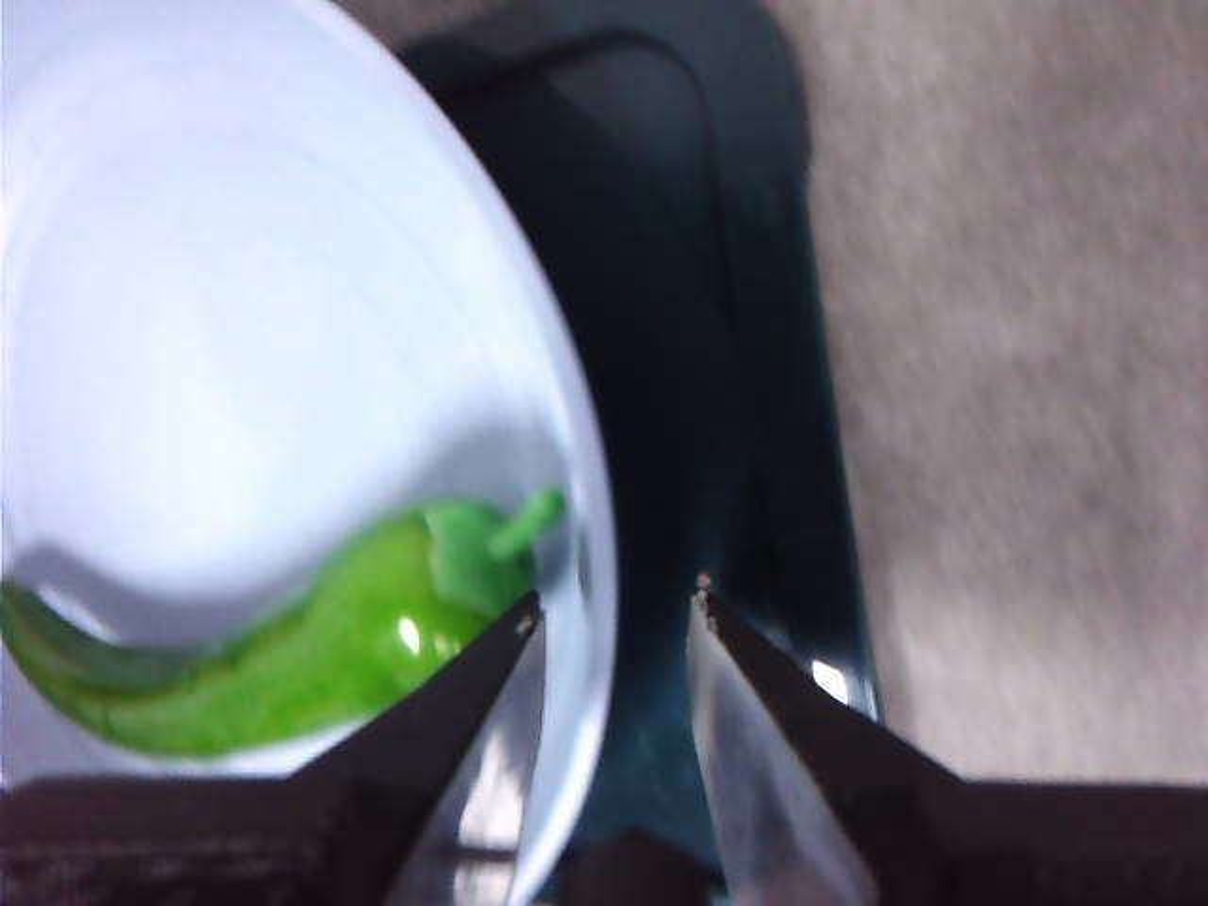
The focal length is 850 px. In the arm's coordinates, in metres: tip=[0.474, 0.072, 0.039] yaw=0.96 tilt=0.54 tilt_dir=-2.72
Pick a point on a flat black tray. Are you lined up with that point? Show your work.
Flat black tray: pixel (737, 378)
Spot straight below the gripper: (618, 614)
Gap right in the image ≈ 0.014 m
Gap up in the image ≈ 0.038 m
Image right, in the arm's axes = (cos(yaw), sin(yaw)) = (cos(0.96), sin(0.96)) = (0.574, 0.819)
Image up, in the arm's axes = (-sin(yaw), cos(yaw)) = (-0.819, 0.574)
Move = gap right × image right + gap up × image up = 0.014 × (0.574, 0.819) + 0.038 × (-0.819, 0.574) = (-0.023, 0.033) m
Target = tip + move = (0.474, 0.072) + (-0.023, 0.033) = (0.451, 0.105) m
Distance to move = √((-0.023)² + 0.033²) = 0.040 m
Lined up (within 0.02 m)? 0.040 ≥ 0.02, so no
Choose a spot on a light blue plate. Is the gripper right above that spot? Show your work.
Light blue plate: pixel (229, 284)
Spot straight below the gripper: (618, 614)
Gap right in the image ≈ -0.087 m
Gap up in the image ≈ 0.053 m
Image right, in the arm's axes = (cos(yaw), sin(yaw)) = (cos(0.96), sin(0.96)) = (0.574, 0.819)
Image up, in the arm's axes = (-sin(yaw), cos(yaw)) = (-0.819, 0.574)
Move = gap right × image right + gap up × image up = -0.087 × (0.574, 0.819) + 0.053 × (-0.819, 0.574) = (-0.093, -0.041) m
Target = tip + move = (0.474, 0.072) + (-0.093, -0.041) = (0.381, 0.031) m
Distance to move = √((-0.093)² + (-0.041)²) = 0.102 m
Lined up (within 0.02 m)? 0.102 ≥ 0.02, so no
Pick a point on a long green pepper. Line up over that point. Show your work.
Long green pepper: pixel (285, 661)
Spot straight below the gripper: (618, 614)
Gap right in the image ≈ -0.053 m
Gap up in the image ≈ -0.010 m
Image right, in the arm's axes = (cos(yaw), sin(yaw)) = (cos(0.96), sin(0.96)) = (0.574, 0.819)
Image up, in the arm's axes = (-sin(yaw), cos(yaw)) = (-0.819, 0.574)
Move = gap right × image right + gap up × image up = -0.053 × (0.574, 0.819) + (-0.010) × (-0.819, 0.574) = (-0.022, -0.049) m
Target = tip + move = (0.474, 0.072) + (-0.022, -0.049) = (0.452, 0.023) m
Distance to move = √((-0.022)² + (-0.049)²) = 0.054 m
Lined up before moving (within 0.02 m)? 0.054 ≥ 0.02, so no
